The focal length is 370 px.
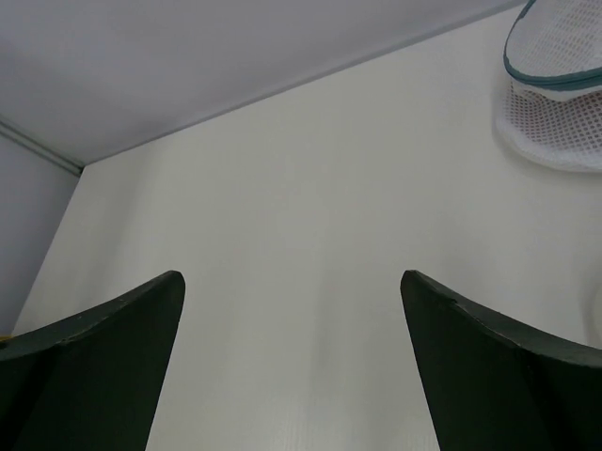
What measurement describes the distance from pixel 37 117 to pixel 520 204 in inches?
36.06

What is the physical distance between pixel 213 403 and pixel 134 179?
501 mm

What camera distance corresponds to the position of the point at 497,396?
0.080 meters

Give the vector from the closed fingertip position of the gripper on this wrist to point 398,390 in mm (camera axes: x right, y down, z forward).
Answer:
(88, 120, 169)

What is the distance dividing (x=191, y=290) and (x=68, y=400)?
448 millimetres

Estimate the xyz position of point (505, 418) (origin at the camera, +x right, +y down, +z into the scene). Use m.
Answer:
(0.043, 0.040, 0.077)

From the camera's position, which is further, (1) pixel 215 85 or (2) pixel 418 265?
(1) pixel 215 85

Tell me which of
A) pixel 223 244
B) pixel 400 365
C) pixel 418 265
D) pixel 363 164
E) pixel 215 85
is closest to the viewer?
pixel 400 365

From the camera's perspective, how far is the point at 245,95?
2.139 feet

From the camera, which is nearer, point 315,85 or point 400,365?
point 400,365

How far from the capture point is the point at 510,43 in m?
0.311

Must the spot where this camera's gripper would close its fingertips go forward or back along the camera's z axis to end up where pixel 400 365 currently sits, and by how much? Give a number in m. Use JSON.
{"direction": "forward", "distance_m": 0.177}

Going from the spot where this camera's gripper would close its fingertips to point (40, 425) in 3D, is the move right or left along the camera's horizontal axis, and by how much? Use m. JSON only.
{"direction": "left", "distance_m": 0.044}

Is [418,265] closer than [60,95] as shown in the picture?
Yes

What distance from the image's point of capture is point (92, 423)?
3.28 inches

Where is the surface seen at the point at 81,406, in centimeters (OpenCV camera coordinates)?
(-4.7, 3.8, 7.9)

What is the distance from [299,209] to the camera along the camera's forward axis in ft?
1.544

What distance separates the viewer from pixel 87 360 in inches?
3.18

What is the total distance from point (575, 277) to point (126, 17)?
0.646 meters

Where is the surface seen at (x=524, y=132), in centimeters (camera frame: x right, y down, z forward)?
(19.8, -8.6, 32.3)

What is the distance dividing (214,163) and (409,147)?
32.9cm

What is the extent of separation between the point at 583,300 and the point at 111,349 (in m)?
0.324

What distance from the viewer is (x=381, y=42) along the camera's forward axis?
0.532 meters

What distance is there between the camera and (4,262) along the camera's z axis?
79.4 centimetres

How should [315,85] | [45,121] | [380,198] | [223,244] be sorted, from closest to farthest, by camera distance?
1. [380,198]
2. [223,244]
3. [315,85]
4. [45,121]

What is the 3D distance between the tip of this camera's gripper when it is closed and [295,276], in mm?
280

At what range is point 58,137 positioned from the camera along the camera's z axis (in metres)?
0.841
